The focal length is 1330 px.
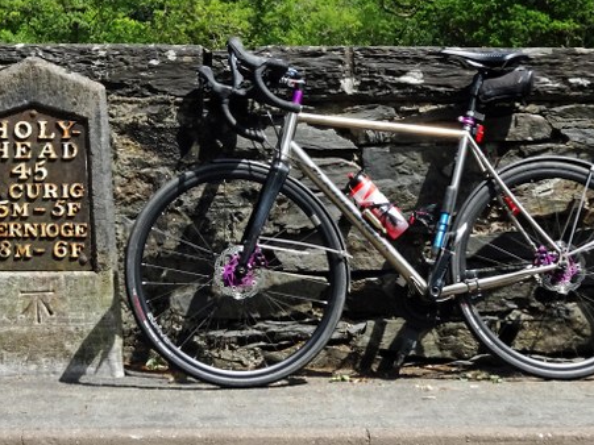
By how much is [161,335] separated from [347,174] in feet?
3.84

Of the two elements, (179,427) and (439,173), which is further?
(439,173)

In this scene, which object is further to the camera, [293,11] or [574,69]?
[293,11]

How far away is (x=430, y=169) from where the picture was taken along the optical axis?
254 inches

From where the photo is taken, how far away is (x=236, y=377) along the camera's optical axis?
610 centimetres

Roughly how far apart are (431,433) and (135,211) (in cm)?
210

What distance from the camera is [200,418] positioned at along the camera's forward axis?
17.7ft

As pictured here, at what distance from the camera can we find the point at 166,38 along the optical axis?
4196 centimetres

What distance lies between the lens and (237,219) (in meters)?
6.48

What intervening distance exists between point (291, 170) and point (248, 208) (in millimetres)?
283

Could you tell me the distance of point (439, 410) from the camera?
219 inches

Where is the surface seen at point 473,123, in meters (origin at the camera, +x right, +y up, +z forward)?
(0.83, 0.47, 6.24)

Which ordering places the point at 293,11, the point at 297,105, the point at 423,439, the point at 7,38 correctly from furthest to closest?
the point at 293,11 > the point at 7,38 > the point at 297,105 > the point at 423,439

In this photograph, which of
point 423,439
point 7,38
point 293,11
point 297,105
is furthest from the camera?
point 293,11

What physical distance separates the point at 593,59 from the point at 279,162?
162cm

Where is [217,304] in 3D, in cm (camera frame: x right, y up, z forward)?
(-38, -40, 649)

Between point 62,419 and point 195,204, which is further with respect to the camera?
point 195,204

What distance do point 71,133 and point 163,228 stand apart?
64cm

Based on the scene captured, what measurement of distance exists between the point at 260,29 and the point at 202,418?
1629 inches

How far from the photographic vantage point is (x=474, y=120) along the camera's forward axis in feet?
20.5

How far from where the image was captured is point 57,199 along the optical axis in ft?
20.6

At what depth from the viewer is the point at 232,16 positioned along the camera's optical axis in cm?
4159

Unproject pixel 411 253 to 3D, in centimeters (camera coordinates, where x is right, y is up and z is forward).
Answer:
(56, -15, 649)
